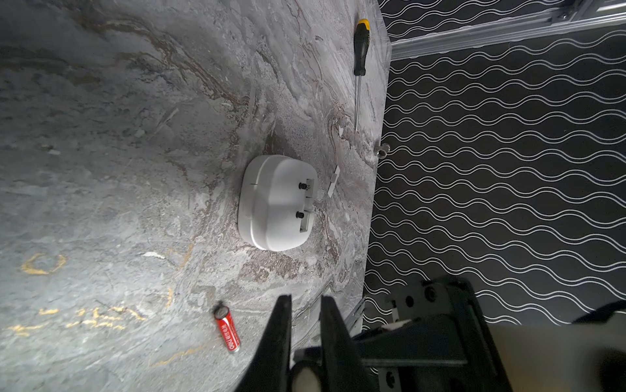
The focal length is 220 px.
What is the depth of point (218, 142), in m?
0.188
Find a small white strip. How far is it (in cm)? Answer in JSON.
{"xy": [333, 179], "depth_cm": 38.9}
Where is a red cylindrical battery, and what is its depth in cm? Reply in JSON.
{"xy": [227, 331], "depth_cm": 20.9}
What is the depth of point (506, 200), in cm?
54.4
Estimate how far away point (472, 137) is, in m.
0.591
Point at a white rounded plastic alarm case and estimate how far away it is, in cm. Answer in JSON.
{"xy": [276, 203], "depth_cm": 20.2}
